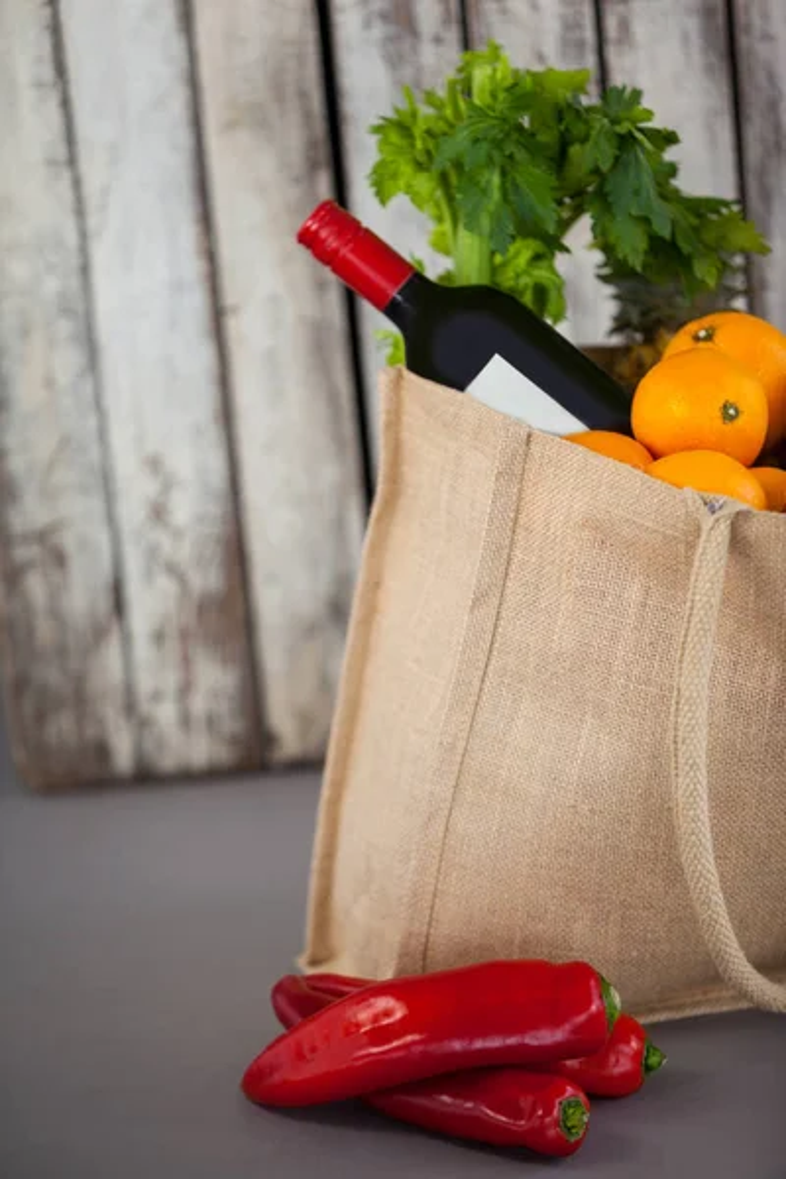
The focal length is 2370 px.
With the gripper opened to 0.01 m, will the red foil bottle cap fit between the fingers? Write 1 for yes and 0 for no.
0

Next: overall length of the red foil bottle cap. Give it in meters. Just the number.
0.06

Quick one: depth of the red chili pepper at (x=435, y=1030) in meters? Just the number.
1.08

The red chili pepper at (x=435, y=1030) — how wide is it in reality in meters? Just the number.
0.04

